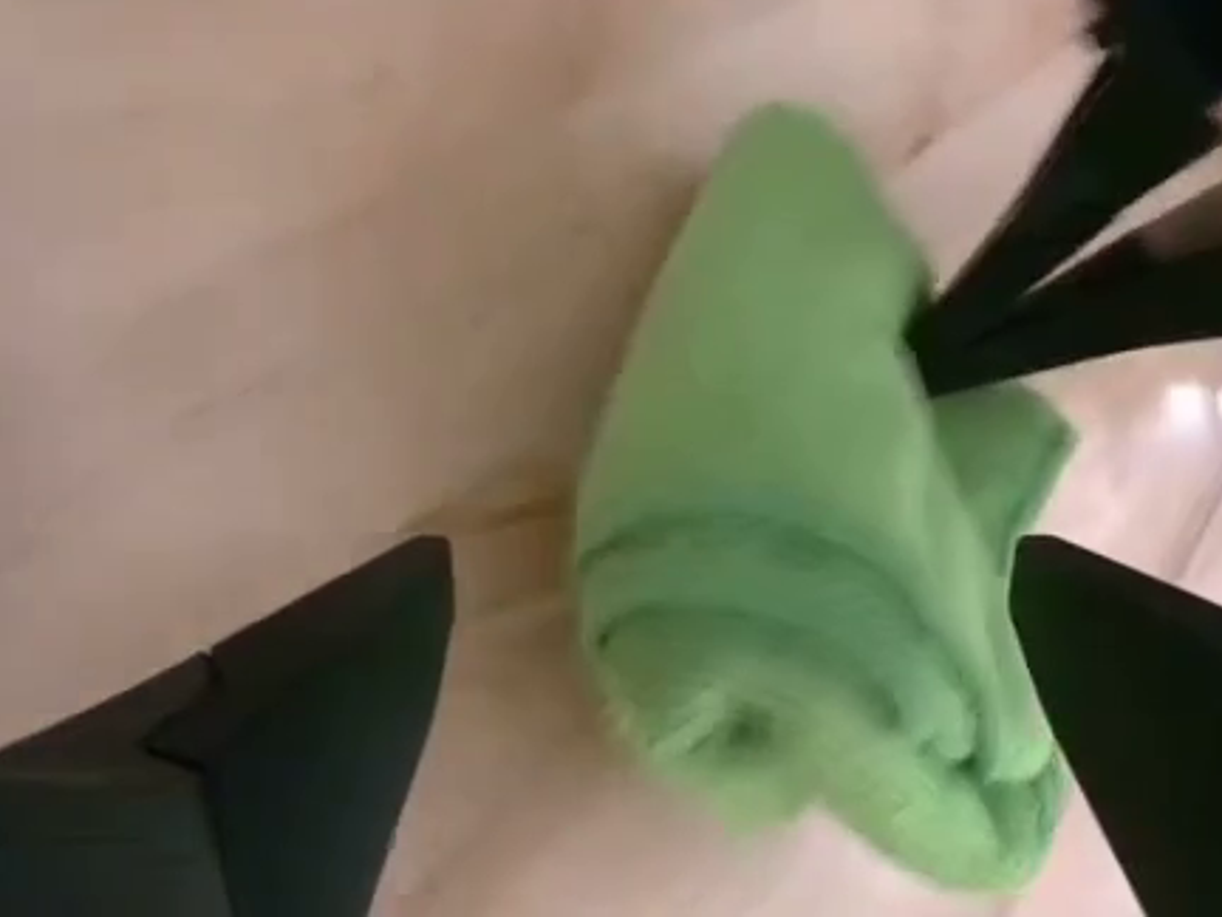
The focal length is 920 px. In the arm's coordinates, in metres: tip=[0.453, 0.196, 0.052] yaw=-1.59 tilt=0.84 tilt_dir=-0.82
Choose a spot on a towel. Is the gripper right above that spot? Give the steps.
Towel: at (796, 578)
Where the gripper would land: (592, 573)
Error right in the image ≈ 0.023 m
Error up in the image ≈ -0.001 m
Image right, in the arm's axes = (cos(yaw), sin(yaw)) = (cos(-1.59), sin(-1.59)) = (-0.019, -1.000)
Image up, in the arm's axes = (-sin(yaw), cos(yaw)) = (1.000, -0.019)
Move = error right · image right + error up · image up = 0.023 · (-0.019, -1.000) + (-0.001) · (1.000, -0.019) = (-0.001, -0.023) m
Goal = tip + move = (0.453, 0.196) + (-0.001, -0.023) = (0.452, 0.173) m
Distance to move = √((-0.001)² + (-0.023)²) = 0.023 m
Lined up (within 0.02 m)? 0.023 ≥ 0.02, so no
